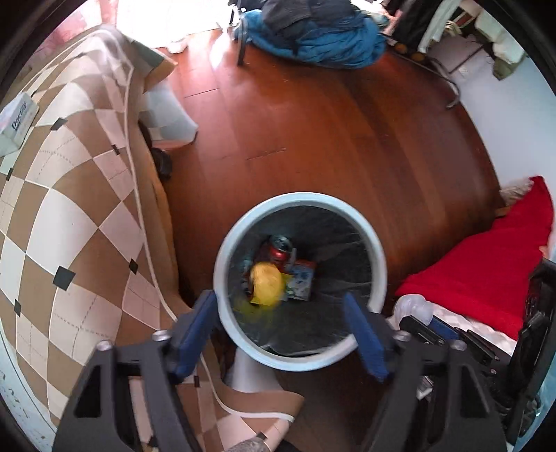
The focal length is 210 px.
Query: Seen from the camera, which is farther off, point 198,258 or point 276,90?
Result: Point 276,90.
Query: Guess how far point 317,178 is from the lens. Roughly is fine.
Result: 60 cm.
Query: How far does point 229,185 sit from point 317,178? Roughly is fine.
Result: 25 cm.
Query: Could you estimate how far point 321,379 is from the camera? Roughly is fine.
Result: 54 cm.
Query: Camera-to-point 300,84 range? Roughly is fine.
Result: 64 cm.
Query: Is point 394,362 nearer the camera than point 229,185, or is it the reverse?
Result: Point 394,362.
Query: How distant is point 300,84 from point 276,90? Roughly is fine.
Result: 11 cm.
